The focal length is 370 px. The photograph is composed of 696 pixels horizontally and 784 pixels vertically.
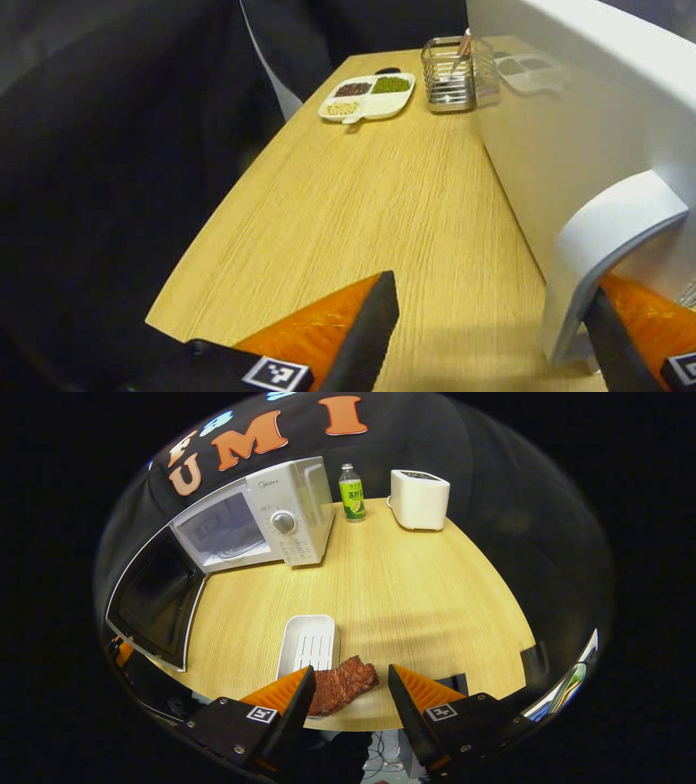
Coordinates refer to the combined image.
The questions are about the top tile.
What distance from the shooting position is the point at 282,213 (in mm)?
439

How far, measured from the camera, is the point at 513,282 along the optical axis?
0.281 metres

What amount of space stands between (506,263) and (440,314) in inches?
3.10

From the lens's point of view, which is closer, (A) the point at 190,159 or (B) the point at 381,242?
(B) the point at 381,242

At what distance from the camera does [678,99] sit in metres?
0.066

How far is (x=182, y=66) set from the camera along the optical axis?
0.780 metres

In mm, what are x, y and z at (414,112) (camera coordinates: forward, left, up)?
(540, -102, 145)

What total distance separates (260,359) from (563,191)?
17.8cm

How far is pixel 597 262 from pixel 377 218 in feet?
0.999

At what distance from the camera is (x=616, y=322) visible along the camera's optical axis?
0.284 feet

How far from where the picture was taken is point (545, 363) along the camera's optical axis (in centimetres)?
21.7

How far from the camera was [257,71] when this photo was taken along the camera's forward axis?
1.002 m

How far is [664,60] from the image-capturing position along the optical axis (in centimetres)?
7.3

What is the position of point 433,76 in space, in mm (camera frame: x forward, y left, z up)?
(519, -126, 208)

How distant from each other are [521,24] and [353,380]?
8.58 inches

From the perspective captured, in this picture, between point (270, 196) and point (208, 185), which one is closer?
point (270, 196)

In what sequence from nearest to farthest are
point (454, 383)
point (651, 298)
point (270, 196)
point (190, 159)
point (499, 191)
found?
point (651, 298) → point (454, 383) → point (499, 191) → point (270, 196) → point (190, 159)
